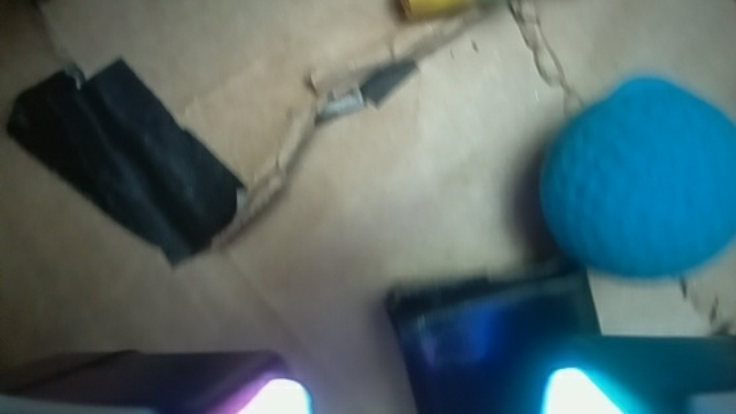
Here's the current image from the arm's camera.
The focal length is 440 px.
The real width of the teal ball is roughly 4.0 cm.
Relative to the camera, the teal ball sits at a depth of 7.5 cm.
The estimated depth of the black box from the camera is 8.8 cm.
